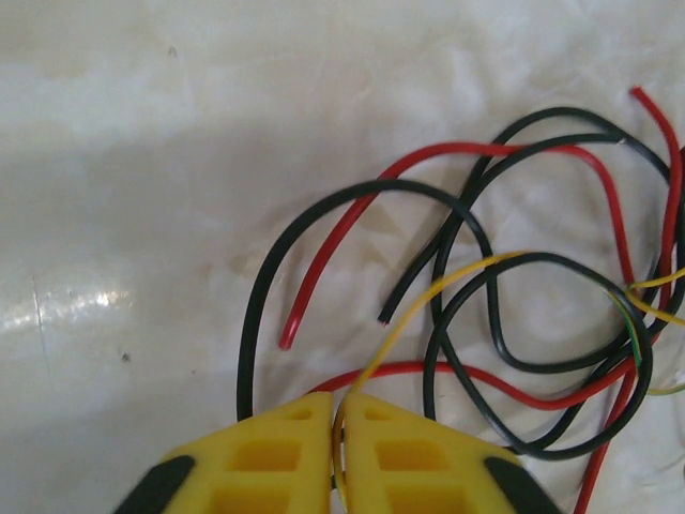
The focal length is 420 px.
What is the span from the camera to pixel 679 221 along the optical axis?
0.495 ft

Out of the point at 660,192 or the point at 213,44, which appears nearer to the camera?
the point at 213,44

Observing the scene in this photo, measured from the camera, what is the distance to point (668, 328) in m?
0.159

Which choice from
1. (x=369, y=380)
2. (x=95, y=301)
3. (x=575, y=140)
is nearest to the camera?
(x=95, y=301)

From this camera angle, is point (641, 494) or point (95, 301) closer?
point (95, 301)

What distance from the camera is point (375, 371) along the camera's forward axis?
4.63 inches

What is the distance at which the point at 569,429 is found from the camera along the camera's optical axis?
0.143m

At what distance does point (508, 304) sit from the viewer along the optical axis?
13.4 centimetres

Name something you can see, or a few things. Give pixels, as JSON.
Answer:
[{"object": "thin yellow cable", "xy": [437, 286]}]

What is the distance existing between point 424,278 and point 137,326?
0.077 m

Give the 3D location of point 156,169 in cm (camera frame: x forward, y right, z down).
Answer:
(9.9, -4.2, -2.2)

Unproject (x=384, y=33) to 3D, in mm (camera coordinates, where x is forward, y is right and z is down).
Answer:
(119, 14, -64)

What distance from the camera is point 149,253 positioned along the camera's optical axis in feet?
0.325

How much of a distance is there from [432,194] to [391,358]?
0.048 metres

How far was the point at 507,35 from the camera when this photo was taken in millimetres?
133

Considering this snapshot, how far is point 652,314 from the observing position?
15.4cm

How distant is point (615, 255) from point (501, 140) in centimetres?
6.3
